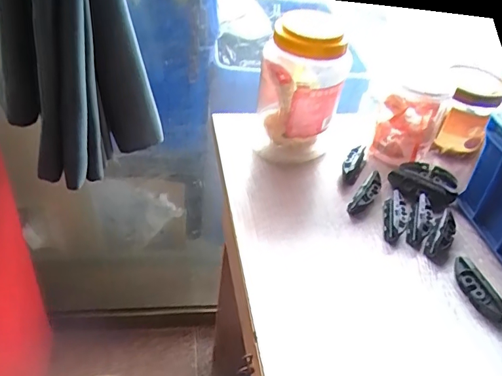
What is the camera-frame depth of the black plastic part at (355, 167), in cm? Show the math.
Edges: (365, 145), (344, 183)
True size across the view ≈ 5.4 cm
Size in the image = √((365 − 344)² + (183 − 145)²) = 43 px
Focal length ≈ 480 px
Distance = focal length × true size ÷ size in the image = 480 × 5.4 ÷ 43 = 60.3 cm
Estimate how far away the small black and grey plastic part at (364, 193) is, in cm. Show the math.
Edges: (378, 171), (349, 215)
True size across the view ≈ 6.1 cm
Size in the image = √((378 − 349)² + (215 − 171)²) = 53 px
Distance = focal length × true size ÷ size in the image = 480 × 6.1 ÷ 53 = 55.2 cm
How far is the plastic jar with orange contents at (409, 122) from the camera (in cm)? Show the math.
Edges: (413, 90), (394, 165)
True size across the view ≈ 10.0 cm
Size in the image = √((413 − 394)² + (165 − 90)²) = 77 px
Distance = focal length × true size ÷ size in the image = 480 × 10.0 ÷ 77 = 62.3 cm
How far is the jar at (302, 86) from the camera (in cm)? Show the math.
Edges: (311, 9), (296, 163)
True size across the view ≈ 18.8 cm
Size in the image = √((311 − 296)² + (163 − 9)²) = 155 px
Distance = focal length × true size ÷ size in the image = 480 × 18.8 ÷ 155 = 58.2 cm
